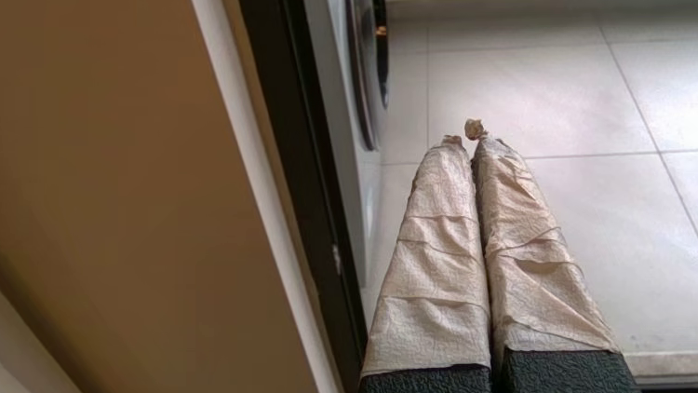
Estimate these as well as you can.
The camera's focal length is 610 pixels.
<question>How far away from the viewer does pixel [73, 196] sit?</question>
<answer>I'd estimate 556 mm.</answer>
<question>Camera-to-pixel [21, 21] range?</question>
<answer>It's roughly 439 mm from the lens.</answer>
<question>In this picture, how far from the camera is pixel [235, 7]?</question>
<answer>It's 504 mm away.</answer>
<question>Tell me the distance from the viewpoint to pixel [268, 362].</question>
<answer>Its depth is about 735 mm.</answer>
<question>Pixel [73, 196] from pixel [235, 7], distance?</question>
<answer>Approximately 221 mm.</answer>
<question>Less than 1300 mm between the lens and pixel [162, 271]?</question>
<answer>yep</answer>
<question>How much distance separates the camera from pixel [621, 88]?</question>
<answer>I'd estimate 1654 mm.</answer>
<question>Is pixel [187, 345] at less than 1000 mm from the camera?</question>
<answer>yep</answer>
